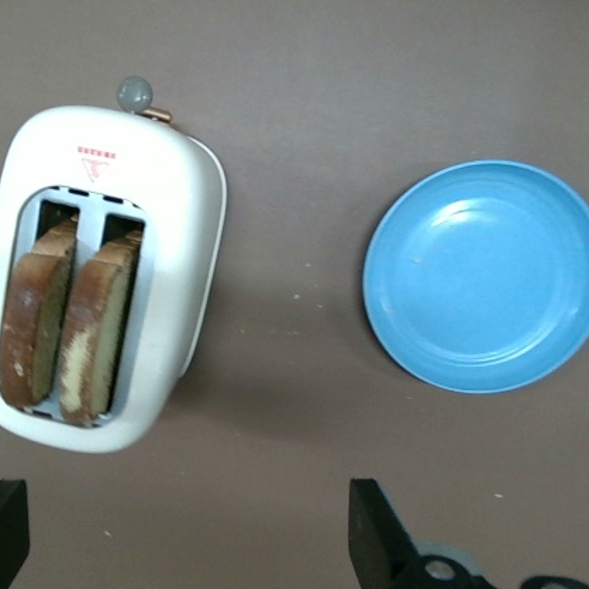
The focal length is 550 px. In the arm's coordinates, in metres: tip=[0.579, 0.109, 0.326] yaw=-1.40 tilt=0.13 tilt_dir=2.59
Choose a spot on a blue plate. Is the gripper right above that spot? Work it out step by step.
Blue plate: at (488, 262)
Where the gripper would land: (244, 283)
Offset right in the image ≈ 0.211 m
Offset up in the image ≈ 0.018 m
Image right, in the arm's axes = (cos(yaw), sin(yaw)) = (cos(-1.40), sin(-1.40)) = (0.170, -0.985)
Image up, in the arm's axes = (-sin(yaw), cos(yaw)) = (0.985, 0.170)
Move = offset right * image right + offset up * image up = 0.211 * (0.170, -0.985) + 0.018 * (0.985, 0.170) = (0.054, -0.205) m
New position = tip + move = (0.579, 0.109) + (0.054, -0.205) = (0.633, -0.096) m
Length of the move = sqrt(0.054^2 + (-0.205)^2) = 0.212 m
Lined up (within 0.02 m)? 0.212 >= 0.02, so no
